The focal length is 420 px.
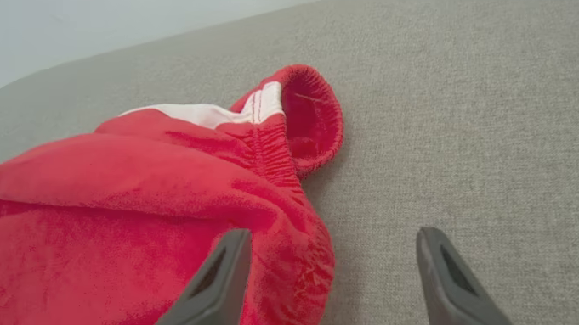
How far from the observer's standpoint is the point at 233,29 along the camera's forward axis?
0.382 metres

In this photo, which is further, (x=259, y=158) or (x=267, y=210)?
(x=259, y=158)

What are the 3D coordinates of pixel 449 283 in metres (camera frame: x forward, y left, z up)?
(0.082, -0.033, -0.025)

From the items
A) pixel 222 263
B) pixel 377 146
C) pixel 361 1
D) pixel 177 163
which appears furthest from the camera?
pixel 361 1

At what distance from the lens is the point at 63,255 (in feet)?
0.540

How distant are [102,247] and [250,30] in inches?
9.97

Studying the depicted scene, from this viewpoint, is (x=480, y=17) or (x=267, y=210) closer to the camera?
(x=267, y=210)

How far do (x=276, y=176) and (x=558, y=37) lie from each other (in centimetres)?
16.6

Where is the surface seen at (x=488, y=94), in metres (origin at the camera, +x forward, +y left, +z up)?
(0.192, -0.095, 0.033)

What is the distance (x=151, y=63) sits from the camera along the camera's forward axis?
1.250 ft

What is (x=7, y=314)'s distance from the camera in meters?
0.160

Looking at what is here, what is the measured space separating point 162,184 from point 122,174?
0.75 inches

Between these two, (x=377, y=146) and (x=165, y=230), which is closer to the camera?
(x=165, y=230)

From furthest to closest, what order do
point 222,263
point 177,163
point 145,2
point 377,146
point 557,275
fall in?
point 145,2, point 377,146, point 177,163, point 557,275, point 222,263

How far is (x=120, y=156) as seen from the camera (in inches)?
6.57

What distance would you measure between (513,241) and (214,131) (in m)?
0.127

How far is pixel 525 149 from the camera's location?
162 millimetres

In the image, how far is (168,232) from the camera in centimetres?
15.5

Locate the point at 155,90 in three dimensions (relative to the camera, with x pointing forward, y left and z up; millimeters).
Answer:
(332, 98, 53)

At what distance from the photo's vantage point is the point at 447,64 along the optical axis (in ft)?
0.724

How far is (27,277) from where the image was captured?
6.47 inches

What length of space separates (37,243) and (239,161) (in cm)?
8.2

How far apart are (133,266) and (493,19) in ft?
0.755
